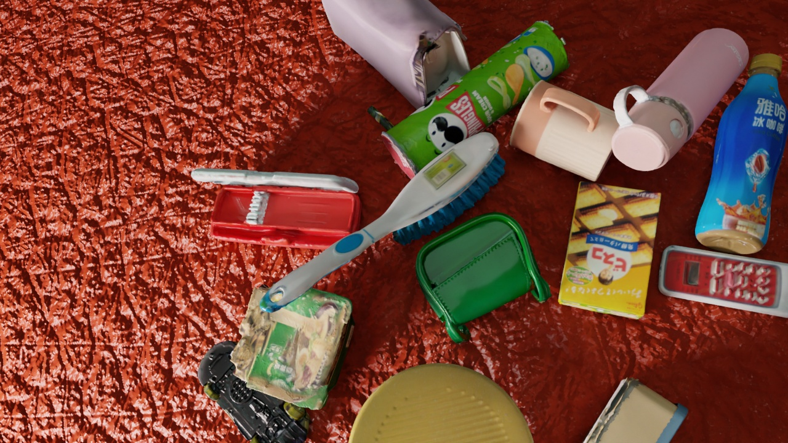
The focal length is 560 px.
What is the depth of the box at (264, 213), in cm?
69.5
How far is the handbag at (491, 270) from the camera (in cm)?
63.4
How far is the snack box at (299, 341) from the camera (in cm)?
63.5
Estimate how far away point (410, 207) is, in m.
0.59
